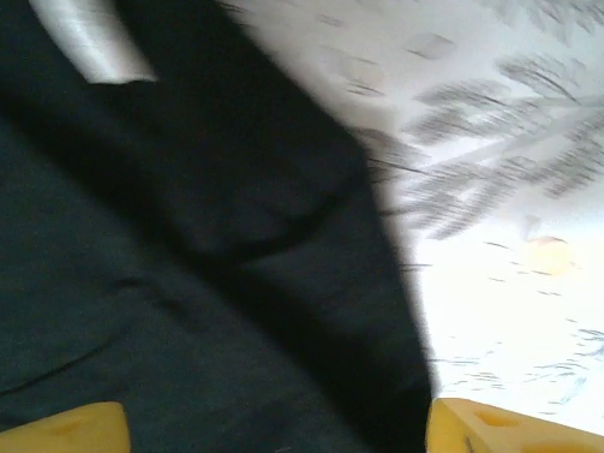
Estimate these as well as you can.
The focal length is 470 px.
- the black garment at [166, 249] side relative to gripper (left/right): left
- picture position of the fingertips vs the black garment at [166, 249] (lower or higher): lower
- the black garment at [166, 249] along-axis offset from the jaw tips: 0.057 meters
